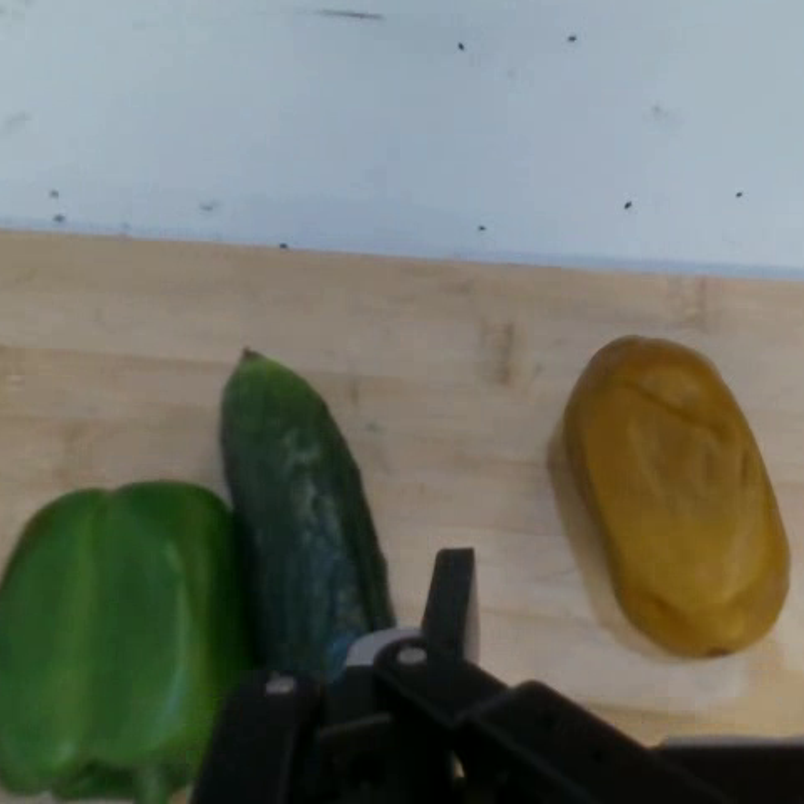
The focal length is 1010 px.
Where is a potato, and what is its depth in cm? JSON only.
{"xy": [675, 493], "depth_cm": 26.0}
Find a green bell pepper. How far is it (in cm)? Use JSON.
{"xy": [114, 628], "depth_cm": 25.6}
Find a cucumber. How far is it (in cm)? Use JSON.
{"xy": [302, 511], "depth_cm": 28.3}
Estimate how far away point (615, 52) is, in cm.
38.9
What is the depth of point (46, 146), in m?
0.405
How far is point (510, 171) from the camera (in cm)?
38.0
